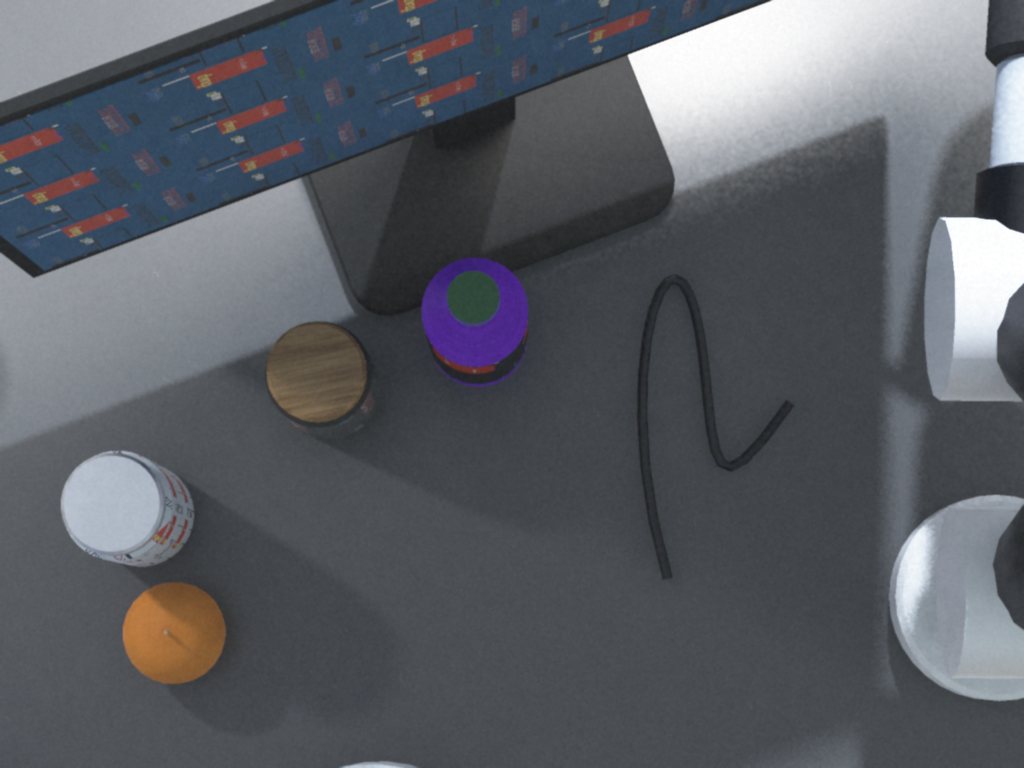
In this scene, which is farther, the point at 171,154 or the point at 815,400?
the point at 815,400

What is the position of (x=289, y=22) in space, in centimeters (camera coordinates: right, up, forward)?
(-10.2, 16.6, 113.7)

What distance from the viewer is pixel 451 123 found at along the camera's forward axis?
59.97 inches

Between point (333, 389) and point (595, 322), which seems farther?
point (595, 322)

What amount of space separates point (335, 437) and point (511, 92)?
0.831 feet

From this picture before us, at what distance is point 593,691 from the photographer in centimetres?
155.2

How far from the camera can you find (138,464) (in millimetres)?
1441

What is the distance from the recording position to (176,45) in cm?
112.1

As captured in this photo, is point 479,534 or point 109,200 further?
point 479,534

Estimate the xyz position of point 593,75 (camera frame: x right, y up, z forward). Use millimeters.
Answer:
(52, 198, 1584)

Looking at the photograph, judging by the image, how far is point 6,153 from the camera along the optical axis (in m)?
1.17

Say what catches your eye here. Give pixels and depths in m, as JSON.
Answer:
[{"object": "jar", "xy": [127, 509], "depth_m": 1.438}]

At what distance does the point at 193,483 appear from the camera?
1566 millimetres

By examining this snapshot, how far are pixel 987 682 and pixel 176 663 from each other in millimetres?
497

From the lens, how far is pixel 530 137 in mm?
1580

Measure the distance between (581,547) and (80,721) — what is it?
0.33 meters

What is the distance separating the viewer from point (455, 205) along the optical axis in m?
1.57

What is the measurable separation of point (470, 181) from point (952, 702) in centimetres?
44.8
